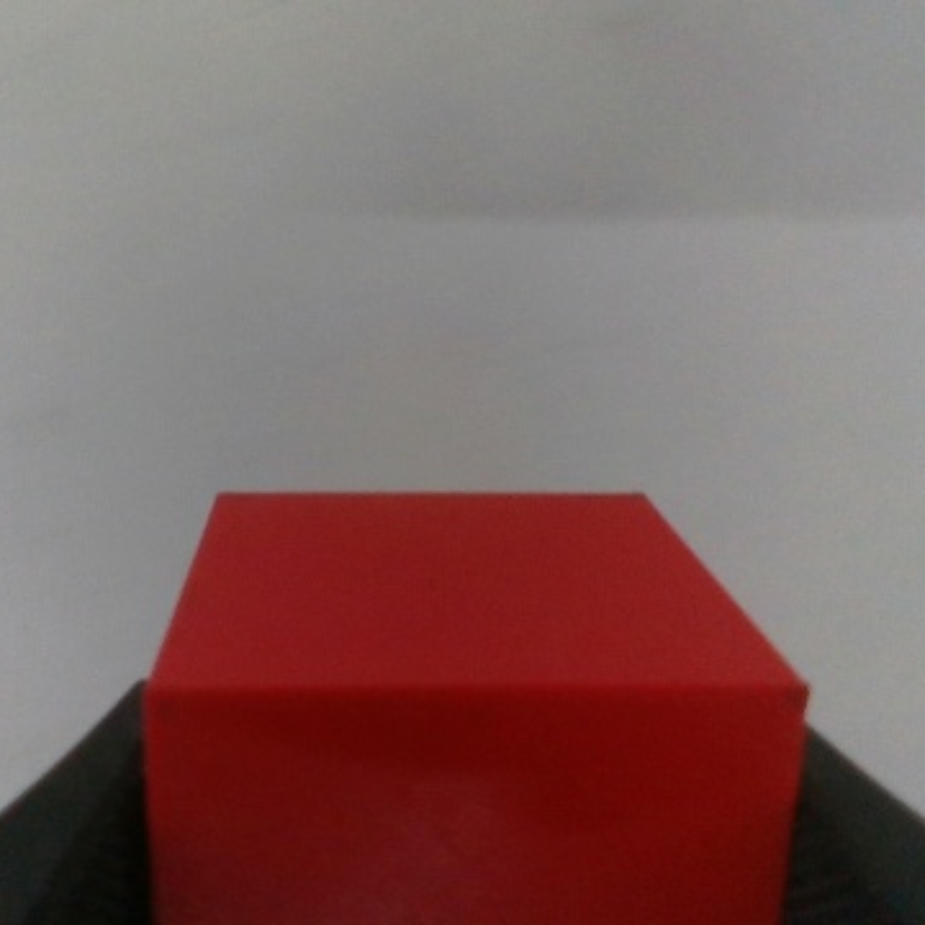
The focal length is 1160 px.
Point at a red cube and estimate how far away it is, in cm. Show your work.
Position in the image: (476, 702)
Edges: (145, 709), (802, 709)
Size in the image = 802 - 145 = 657 px
Physical size ≈ 5.1 cm
Distance = focal length × physical size / size in the image = 1160 × 5.1 / 657 = 9.0 cm
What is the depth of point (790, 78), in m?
0.201
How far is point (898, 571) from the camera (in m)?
0.222
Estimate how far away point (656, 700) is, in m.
0.087
